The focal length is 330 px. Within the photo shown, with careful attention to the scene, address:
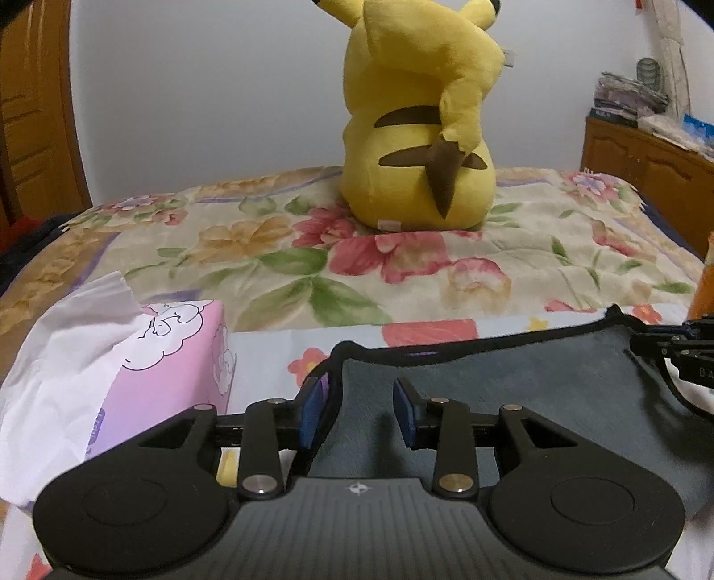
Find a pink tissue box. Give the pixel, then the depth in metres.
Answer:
(174, 357), 0.147 metres

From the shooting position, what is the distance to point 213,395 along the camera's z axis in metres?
0.164

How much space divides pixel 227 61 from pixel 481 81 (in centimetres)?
119.7

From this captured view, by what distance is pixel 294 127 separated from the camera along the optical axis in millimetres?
1212

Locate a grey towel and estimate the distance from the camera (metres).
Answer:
[513,375], 0.203 metres

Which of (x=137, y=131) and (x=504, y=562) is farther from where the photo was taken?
(x=137, y=131)

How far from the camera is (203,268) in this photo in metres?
0.379

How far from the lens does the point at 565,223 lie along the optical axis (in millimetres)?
498

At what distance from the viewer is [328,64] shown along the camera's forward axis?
1065 mm

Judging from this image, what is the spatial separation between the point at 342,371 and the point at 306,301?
13.1 cm

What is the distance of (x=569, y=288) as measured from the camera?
13.27 inches

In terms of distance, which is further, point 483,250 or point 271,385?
point 483,250

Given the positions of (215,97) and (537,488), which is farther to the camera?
(215,97)

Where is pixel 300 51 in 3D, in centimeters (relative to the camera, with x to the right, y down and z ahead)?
(-24.3, -102.8, 101.3)

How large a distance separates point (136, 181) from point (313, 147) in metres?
0.852

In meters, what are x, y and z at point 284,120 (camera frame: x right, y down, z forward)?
(-0.313, -0.779, 1.185)

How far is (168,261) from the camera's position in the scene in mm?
393

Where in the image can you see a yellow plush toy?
[420, 134]

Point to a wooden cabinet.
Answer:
(647, 174)

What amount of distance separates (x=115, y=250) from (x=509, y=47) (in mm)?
1653

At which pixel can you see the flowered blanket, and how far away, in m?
(268, 250), 0.415 m

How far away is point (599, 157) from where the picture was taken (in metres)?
1.243
